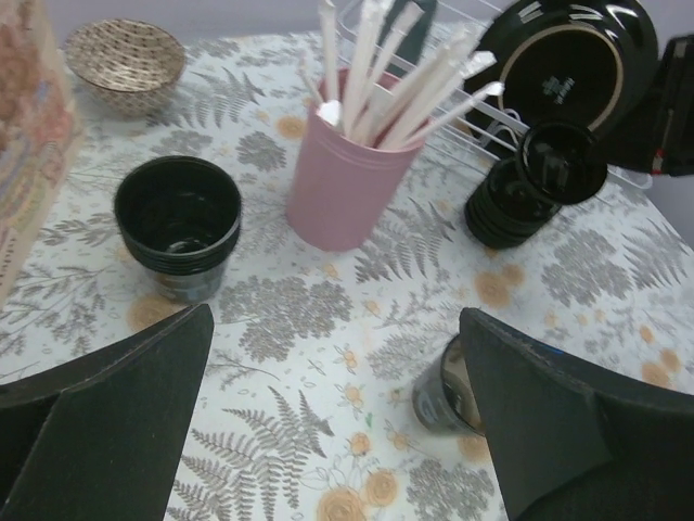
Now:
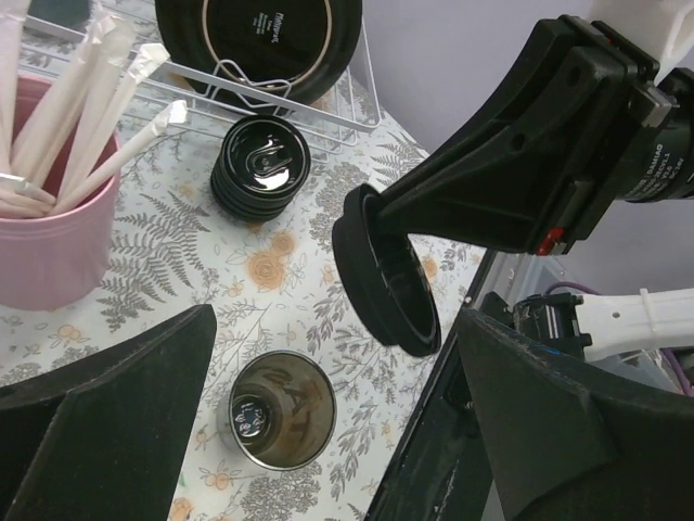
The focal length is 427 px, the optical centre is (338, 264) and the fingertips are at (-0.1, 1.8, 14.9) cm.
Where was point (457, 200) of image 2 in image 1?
out of view
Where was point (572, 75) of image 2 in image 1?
out of view
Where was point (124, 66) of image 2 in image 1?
[457, 68]
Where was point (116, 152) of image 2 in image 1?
[430, 125]
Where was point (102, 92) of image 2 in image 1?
[434, 85]
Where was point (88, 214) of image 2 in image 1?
[393, 161]
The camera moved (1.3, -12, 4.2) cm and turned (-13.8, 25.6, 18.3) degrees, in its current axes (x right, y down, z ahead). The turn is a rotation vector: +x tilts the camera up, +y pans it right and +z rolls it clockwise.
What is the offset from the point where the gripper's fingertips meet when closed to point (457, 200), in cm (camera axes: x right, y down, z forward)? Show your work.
Same point in image 1: out of view, so can't triangulate
Estimated depth ≈ 21.2 cm
Right of the camera = (x − centre x) × depth / focal length = (457 − 338) × 21.2 / 427 = 5.9 cm
Down from the camera = (y − centre y) × depth / focal length = (200 − 264) × 21.2 / 427 = -3.2 cm
From the fingertips = (right, down, depth) − fingertips = (5.9, -3.2, 21.2) − (-0.1, 1.8, 14.9) = (6.0, -5.0, 6.3) cm
Would the fingertips close on that exact spot? no
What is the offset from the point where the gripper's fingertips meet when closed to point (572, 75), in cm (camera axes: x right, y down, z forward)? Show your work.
Same point in image 1: out of view, so can't triangulate
Estimated depth ≈ 16.9 cm
Right of the camera ≈ 9.4 cm
Down from the camera ≈ -7.6 cm
From the fingertips = (right, down, depth) − fingertips = (9.4, -7.6, 16.9) − (-0.1, 1.8, 14.9) = (9.5, -9.4, 2.0) cm
Would the fingertips close on that exact spot? no
